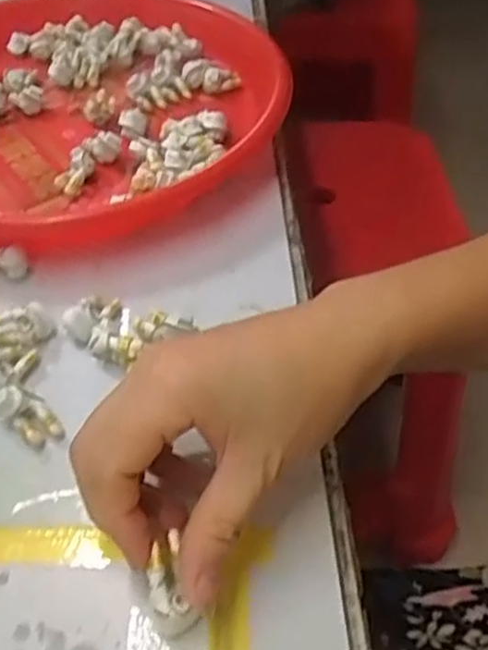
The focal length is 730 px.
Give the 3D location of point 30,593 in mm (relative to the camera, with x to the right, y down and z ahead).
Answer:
(-80, 100, 277)

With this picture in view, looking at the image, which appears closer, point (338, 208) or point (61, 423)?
point (61, 423)

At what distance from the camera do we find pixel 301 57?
4.353ft

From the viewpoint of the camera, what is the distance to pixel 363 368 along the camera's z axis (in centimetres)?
26.7

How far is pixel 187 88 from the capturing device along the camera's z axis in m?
0.501

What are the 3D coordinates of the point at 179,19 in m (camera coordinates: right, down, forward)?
(-0.050, -0.241, 0.560)

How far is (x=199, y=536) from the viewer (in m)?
0.252

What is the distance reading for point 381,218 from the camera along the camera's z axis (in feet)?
2.785

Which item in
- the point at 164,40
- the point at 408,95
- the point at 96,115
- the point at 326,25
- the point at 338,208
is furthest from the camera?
the point at 408,95

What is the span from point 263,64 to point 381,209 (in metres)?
0.390

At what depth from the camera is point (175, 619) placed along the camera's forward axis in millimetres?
256

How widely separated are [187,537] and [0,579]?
0.082m

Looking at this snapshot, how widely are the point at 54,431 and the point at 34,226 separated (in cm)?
11.6

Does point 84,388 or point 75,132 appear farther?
point 75,132

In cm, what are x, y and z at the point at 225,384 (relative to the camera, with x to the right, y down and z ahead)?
(-0.7, 2.0, 25.2)

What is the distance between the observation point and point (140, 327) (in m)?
0.359

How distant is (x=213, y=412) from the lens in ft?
0.817

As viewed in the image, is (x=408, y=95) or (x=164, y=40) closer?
(x=164, y=40)

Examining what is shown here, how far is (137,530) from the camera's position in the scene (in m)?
0.259

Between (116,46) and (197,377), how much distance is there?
1.238ft

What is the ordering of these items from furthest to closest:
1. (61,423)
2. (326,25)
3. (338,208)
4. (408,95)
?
(408,95) > (326,25) > (338,208) > (61,423)

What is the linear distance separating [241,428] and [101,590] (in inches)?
3.36

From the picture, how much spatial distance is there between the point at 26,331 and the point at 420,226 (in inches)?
23.42
